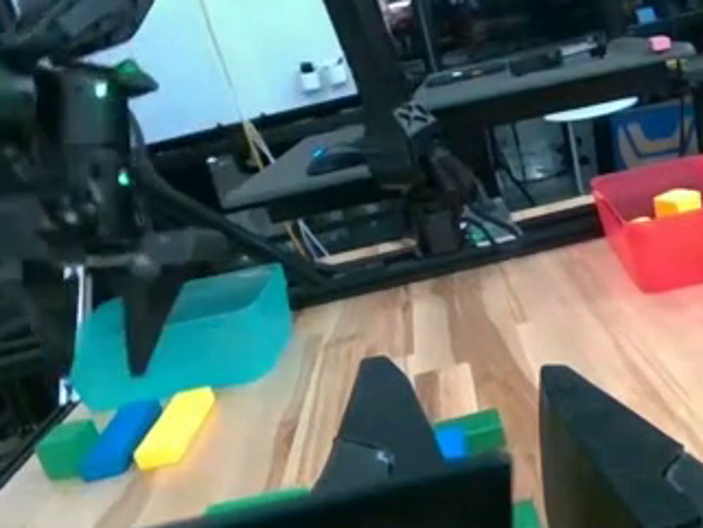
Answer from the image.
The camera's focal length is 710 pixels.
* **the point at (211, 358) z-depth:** 64 cm.
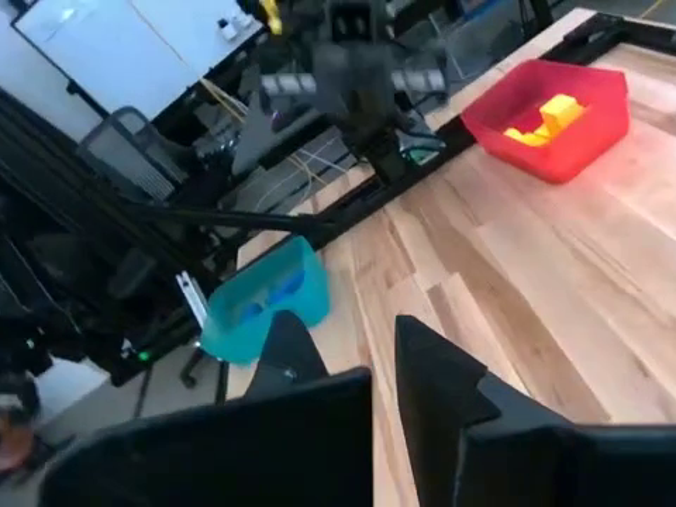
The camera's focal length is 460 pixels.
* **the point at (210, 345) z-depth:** 64 cm.
